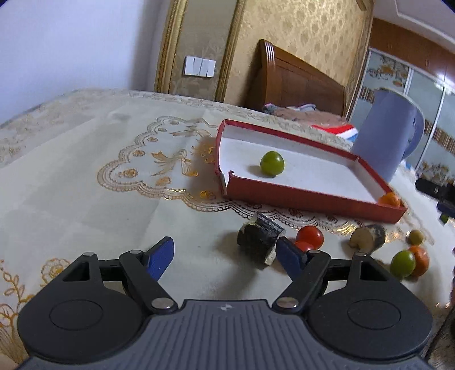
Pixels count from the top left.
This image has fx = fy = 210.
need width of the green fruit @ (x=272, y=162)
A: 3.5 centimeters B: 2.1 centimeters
A: 3.5 centimeters
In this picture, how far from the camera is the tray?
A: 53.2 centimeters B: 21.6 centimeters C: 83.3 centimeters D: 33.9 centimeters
D: 33.9 centimeters
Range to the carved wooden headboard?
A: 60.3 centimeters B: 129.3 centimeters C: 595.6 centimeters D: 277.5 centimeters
B: 129.3 centimeters
